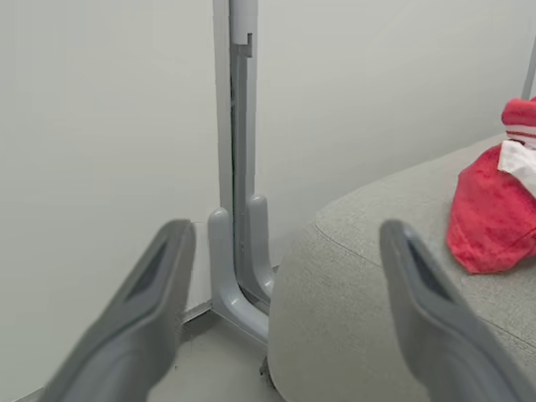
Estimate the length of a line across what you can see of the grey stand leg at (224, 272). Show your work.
Physical size ≈ 20.1 cm
Edges: (207, 223), (248, 337)
Size in pixels = √((248 − 207)² + (337 − 223)²) = 121 px
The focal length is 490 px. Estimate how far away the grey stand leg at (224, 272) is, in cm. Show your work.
Depth = focal length × physical size ÷ size in pixels = 490 × 20.1 ÷ 121 = 81.4 cm
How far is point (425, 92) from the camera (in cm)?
109.4
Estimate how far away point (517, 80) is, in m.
1.419
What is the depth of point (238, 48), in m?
0.708
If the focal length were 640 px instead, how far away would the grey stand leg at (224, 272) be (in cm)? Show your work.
Depth = focal length × physical size ÷ size in pixels = 640 × 20.1 ÷ 121 = 106.3 cm
